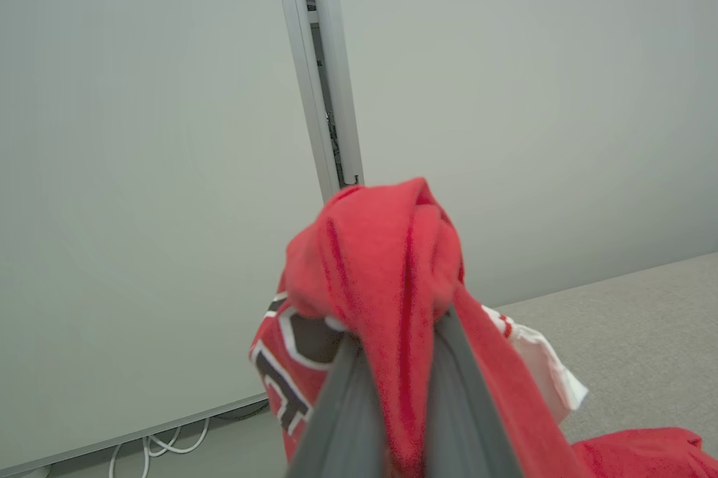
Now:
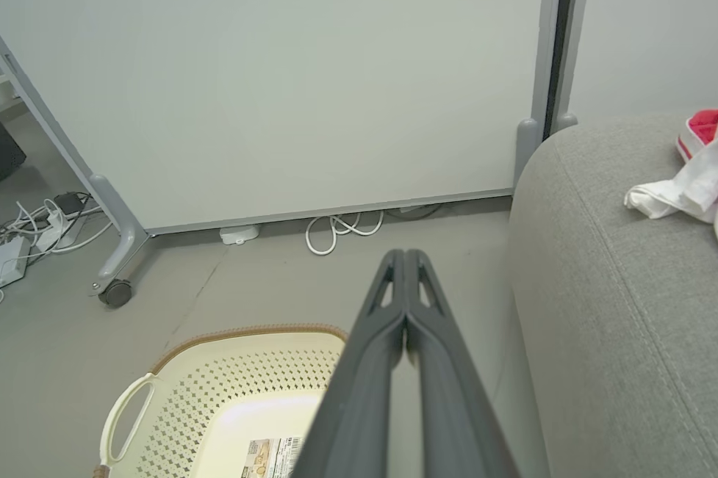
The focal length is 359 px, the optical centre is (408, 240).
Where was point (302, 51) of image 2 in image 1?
[64, 289]
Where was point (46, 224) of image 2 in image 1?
out of view
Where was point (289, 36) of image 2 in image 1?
[46, 277]
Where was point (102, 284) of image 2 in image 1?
out of view
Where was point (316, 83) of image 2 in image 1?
[88, 315]
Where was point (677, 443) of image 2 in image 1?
out of view
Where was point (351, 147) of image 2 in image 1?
[147, 368]
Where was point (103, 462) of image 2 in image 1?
out of view
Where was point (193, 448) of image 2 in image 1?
out of view
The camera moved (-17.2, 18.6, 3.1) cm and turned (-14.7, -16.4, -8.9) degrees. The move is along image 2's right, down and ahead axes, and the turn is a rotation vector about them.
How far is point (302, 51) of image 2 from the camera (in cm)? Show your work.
Match in image 1: (64, 289)
Lens distortion: too large to triangulate
Depth ≈ 63.1 cm
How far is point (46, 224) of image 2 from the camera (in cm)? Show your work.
Match in image 1: out of view, so can't triangulate
Depth ≈ 107.7 cm
